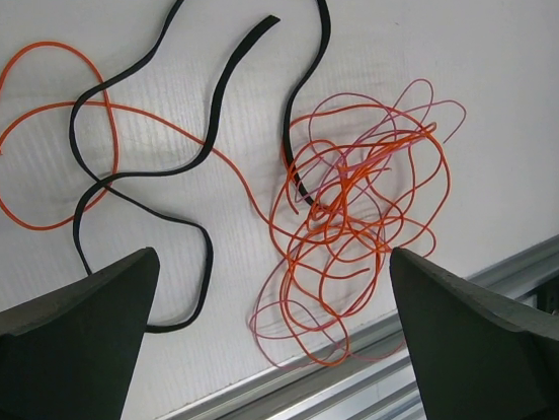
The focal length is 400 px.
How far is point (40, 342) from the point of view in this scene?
0.250 ft

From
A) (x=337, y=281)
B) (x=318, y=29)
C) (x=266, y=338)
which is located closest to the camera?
(x=318, y=29)

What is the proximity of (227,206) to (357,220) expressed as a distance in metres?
0.104

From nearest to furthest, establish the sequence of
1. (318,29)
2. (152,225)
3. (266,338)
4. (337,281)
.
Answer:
(152,225) < (318,29) < (266,338) < (337,281)

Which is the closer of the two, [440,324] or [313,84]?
[440,324]

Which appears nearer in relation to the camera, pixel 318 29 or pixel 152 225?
pixel 152 225

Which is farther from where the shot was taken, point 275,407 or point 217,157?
point 275,407

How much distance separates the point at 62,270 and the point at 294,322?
158 mm

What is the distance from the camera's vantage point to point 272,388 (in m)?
0.297

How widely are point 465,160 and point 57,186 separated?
1.017 feet

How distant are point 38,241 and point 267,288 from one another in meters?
0.143

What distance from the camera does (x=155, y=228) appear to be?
23.4cm

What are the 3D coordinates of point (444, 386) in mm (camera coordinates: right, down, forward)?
(43, 46, 102)

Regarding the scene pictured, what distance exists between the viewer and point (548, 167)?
1.306 feet

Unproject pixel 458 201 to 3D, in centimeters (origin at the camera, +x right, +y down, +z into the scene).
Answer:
(15.7, -0.7, 34.8)

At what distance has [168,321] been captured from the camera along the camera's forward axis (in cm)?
24.8

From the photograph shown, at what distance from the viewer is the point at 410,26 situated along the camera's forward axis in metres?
0.292

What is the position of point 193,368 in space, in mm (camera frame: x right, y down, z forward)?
(-57, 105, 262)

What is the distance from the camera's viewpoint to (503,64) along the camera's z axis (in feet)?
1.125

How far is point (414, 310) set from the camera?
124 millimetres

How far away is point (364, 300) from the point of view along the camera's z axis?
319 mm

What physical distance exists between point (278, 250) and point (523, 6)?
0.300 metres

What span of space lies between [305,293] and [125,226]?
0.134 meters
